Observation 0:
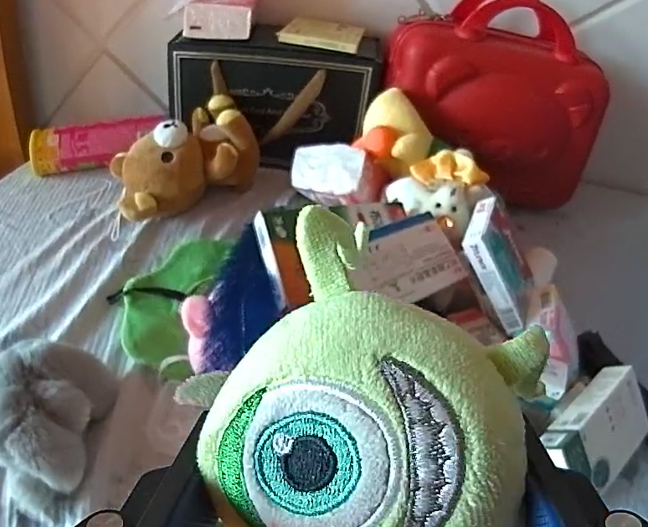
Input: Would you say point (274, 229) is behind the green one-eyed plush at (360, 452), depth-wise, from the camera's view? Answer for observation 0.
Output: Yes
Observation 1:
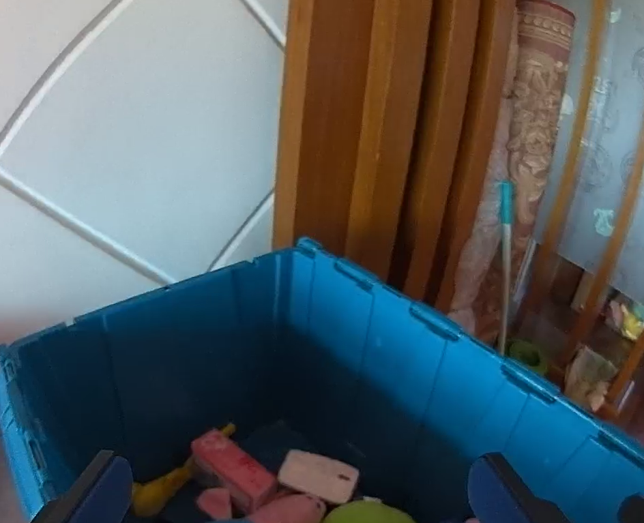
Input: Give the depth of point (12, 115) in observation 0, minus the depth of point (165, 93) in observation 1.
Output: 13.7 centimeters
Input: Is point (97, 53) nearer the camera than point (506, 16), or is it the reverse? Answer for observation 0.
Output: Point (506, 16)
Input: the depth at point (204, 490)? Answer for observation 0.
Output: 9.6 centimeters
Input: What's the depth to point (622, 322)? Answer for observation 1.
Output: 250.7 centimeters
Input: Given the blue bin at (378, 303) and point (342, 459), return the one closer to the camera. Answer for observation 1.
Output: The blue bin at (378, 303)
